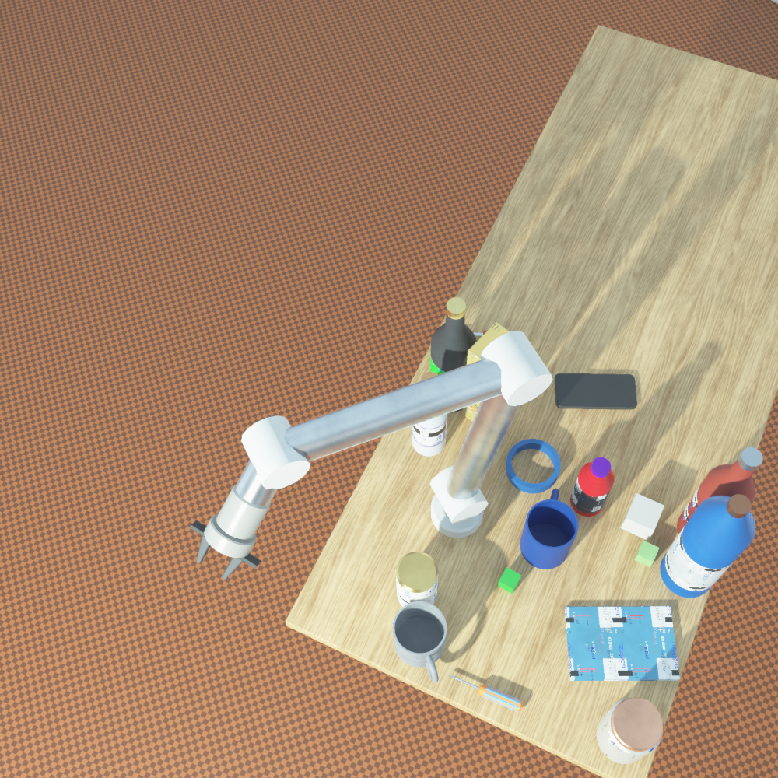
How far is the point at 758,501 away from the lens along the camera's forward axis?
269.1cm

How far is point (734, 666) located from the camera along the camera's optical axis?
8.178ft

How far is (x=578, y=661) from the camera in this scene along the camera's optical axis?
159.8 centimetres

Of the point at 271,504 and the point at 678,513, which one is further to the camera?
the point at 271,504

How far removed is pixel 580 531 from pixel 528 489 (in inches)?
4.41

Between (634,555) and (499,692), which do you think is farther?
(634,555)

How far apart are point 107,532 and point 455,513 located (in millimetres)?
1397

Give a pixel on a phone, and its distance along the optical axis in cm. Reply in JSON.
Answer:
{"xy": [595, 391], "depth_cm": 182.2}

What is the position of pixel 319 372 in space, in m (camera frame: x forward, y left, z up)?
(2.905, 0.201, 0.048)

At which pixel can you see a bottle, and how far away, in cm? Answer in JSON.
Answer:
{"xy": [592, 487], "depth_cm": 162.1}

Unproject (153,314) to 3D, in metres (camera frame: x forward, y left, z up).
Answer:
(3.010, 0.704, 0.222)

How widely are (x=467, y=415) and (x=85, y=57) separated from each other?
7.904 ft

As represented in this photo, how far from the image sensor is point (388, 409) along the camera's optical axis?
4.323 ft

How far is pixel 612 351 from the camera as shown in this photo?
1.87 meters

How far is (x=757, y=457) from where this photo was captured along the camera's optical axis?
4.722 feet

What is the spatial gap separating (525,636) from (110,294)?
1902 millimetres

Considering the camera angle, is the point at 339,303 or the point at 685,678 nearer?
the point at 685,678

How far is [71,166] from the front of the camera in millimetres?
3281

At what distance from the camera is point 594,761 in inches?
60.55
